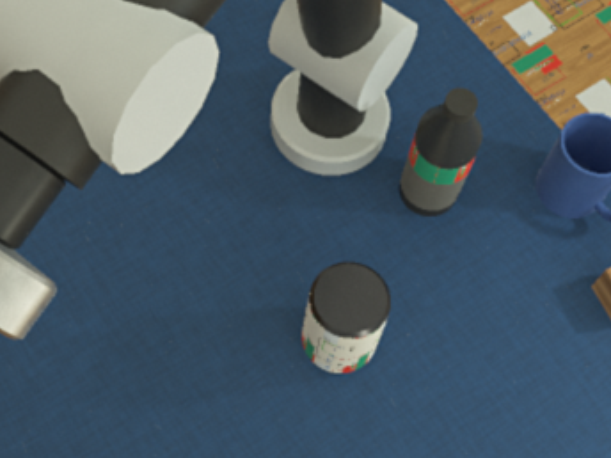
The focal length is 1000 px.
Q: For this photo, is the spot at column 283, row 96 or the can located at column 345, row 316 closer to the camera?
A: the can located at column 345, row 316
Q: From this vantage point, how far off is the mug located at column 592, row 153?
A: 107.5cm
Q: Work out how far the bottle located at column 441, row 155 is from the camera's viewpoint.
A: 95.0cm
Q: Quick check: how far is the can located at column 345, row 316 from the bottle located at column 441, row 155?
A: 18.5cm
